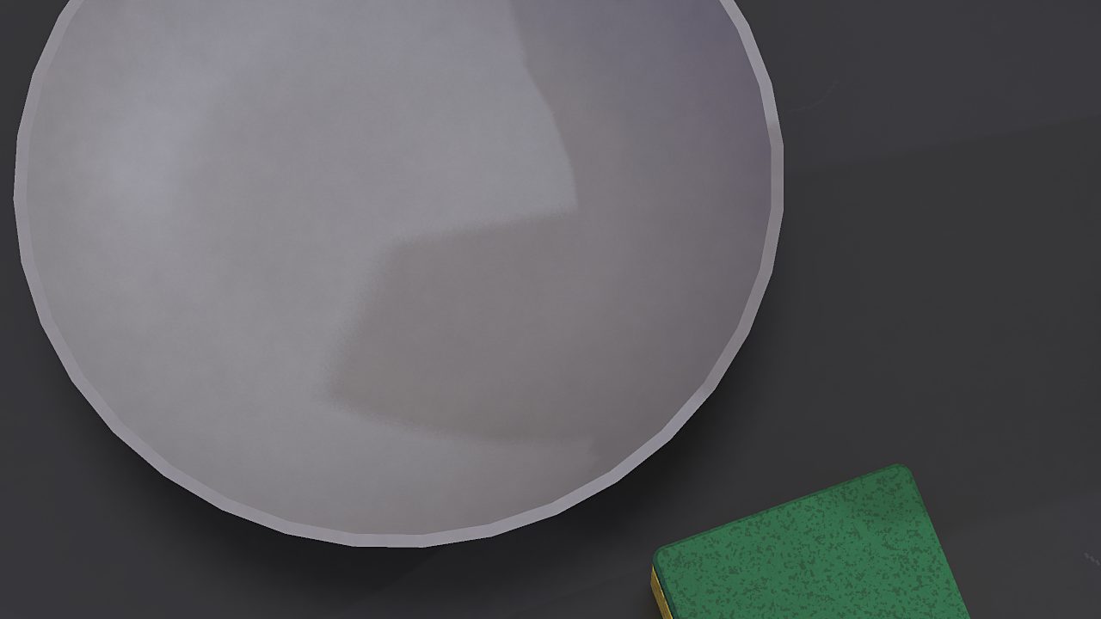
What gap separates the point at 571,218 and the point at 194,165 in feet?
0.31

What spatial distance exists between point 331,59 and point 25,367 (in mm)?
108

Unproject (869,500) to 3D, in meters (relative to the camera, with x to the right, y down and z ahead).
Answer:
(0.074, 0.045, 0.856)

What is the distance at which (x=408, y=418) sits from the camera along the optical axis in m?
0.89

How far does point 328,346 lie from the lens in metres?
0.89

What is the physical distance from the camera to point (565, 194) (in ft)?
2.97

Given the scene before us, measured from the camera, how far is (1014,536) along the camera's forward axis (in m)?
0.88

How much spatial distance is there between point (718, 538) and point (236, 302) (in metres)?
0.14

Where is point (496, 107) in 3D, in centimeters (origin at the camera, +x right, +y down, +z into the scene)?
(-1.3, -5.0, 91.1)

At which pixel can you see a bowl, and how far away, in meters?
(398, 245), 0.900 meters

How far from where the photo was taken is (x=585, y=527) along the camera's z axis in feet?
2.90

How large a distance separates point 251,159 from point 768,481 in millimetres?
150

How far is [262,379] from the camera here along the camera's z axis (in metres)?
0.89

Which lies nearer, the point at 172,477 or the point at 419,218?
the point at 172,477

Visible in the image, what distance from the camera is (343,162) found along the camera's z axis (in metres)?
0.91

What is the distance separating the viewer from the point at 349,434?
882 mm

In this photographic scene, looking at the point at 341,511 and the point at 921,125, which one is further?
the point at 921,125
